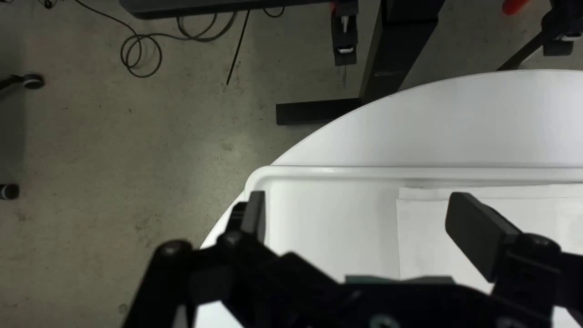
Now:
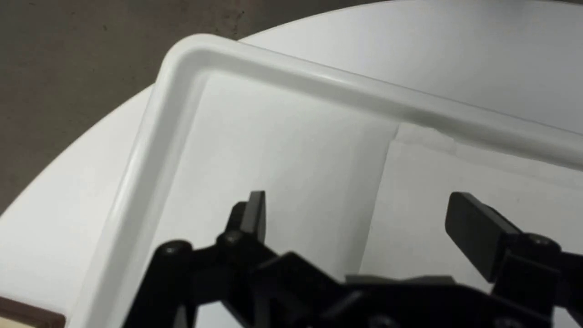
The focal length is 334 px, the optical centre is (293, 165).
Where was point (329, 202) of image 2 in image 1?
[368, 249]
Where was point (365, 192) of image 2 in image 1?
[389, 237]
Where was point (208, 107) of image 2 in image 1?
[274, 207]
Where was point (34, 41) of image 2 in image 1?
[73, 138]
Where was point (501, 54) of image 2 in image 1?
[452, 121]
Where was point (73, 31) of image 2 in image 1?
[101, 120]
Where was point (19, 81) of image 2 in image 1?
[71, 175]
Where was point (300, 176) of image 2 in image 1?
[345, 236]
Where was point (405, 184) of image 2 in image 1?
[413, 225]
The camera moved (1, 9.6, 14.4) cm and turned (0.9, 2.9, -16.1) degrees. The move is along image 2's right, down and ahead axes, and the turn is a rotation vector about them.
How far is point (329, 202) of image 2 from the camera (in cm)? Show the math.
Same point in image 1: (368, 249)
Lens distortion: small
Without the rotation = (368, 249) rotated by (-0.9, -2.9, 16.1) degrees = (324, 269)
Disparity in y = 269 - 202 = 67 px
Pixels from centre = 269 - 165 = 104 px
Depth = (focal length * move down - pixels from centre * move ahead) / disparity = (334 * 9.6 - 104 * 14.4) / 67 = (3206.4 - 1497.6) / 67 = 1708.8 / 67 = 25.5 cm
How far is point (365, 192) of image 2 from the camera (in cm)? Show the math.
Same point in image 1: (389, 237)
Lens distortion: small
Without the rotation = (389, 237) rotated by (-0.9, -2.9, 16.1) degrees = (347, 263)
Disparity in y = 263 - 192 = 71 px
Pixels from centre = 263 - 165 = 98 px
Depth = (focal length * move down - pixels from centre * move ahead) / disparity = (334 * 9.6 - 98 * 14.4) / 71 = (3206.4 - 1411.2) / 71 = 1795.2 / 71 = 25.3 cm
